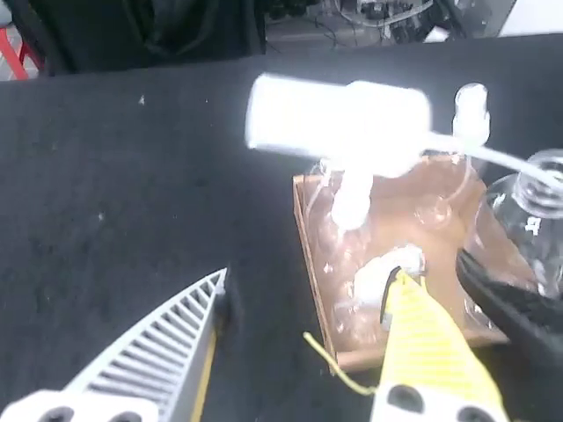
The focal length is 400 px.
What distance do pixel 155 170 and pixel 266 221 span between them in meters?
0.137

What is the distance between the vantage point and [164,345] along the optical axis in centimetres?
9.2

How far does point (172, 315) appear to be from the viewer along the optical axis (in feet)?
0.329

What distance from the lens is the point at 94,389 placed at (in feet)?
0.258

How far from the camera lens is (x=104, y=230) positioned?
39.3cm

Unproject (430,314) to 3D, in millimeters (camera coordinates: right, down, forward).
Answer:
(41, 28, 103)

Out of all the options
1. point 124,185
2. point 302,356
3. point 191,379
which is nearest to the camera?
point 191,379

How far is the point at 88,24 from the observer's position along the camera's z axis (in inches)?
25.66

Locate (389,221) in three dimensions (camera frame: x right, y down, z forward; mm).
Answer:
(110, 15, 373)

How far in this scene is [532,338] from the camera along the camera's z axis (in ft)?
0.516

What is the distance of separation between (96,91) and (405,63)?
0.377 metres

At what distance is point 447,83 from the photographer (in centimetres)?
46.0

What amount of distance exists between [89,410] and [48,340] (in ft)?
1.061

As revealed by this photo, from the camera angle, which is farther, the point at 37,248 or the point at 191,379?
the point at 37,248

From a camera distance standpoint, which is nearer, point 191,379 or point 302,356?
point 191,379

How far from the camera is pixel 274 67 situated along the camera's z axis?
0.493 m

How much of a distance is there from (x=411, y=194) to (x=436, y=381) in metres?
0.318

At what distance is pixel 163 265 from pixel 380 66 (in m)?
0.339

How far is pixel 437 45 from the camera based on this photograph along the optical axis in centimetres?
49.2

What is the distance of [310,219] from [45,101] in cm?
37.9

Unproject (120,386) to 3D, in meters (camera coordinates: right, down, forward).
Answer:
(-0.030, 0.036, 0.081)

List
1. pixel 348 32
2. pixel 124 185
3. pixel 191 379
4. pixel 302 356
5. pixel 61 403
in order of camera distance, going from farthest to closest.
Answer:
pixel 348 32 > pixel 124 185 > pixel 302 356 > pixel 191 379 > pixel 61 403
